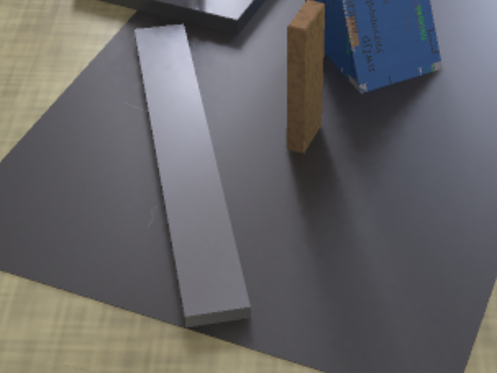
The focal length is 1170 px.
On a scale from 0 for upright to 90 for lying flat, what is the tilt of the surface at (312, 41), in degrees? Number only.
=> 0
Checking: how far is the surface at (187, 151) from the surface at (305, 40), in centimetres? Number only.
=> 9.8
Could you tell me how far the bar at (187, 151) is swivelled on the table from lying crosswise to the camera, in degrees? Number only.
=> 80
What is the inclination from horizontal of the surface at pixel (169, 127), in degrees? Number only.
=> 0
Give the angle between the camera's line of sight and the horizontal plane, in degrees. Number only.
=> 42
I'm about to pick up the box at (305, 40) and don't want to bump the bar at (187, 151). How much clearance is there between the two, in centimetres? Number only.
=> 4.3
